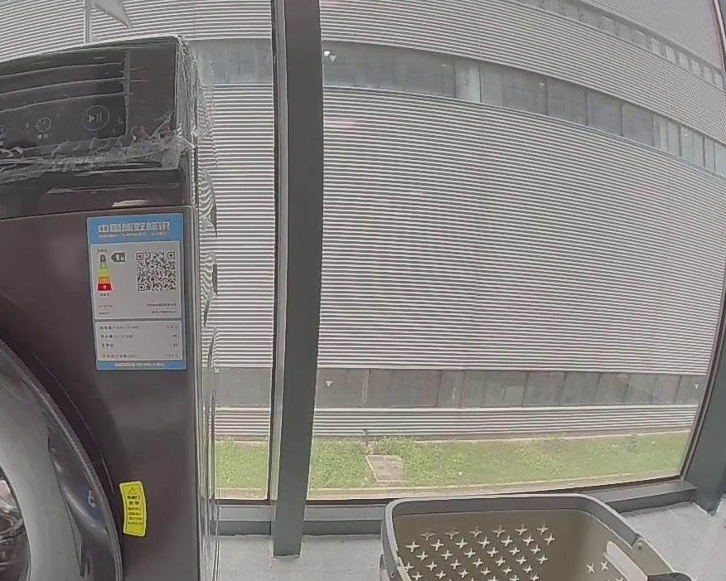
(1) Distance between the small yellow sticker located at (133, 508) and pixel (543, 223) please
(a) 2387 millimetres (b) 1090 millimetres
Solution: b
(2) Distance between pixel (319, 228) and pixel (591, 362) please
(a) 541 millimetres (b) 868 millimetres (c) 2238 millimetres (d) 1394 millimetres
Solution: b
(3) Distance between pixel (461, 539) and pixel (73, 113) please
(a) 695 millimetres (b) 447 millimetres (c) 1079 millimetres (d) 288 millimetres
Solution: a
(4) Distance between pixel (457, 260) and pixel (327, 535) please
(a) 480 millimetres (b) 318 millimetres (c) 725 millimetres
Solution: c
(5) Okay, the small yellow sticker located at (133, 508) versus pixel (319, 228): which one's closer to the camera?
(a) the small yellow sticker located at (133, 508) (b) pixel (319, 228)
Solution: a
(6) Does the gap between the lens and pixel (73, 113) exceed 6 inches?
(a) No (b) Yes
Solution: b
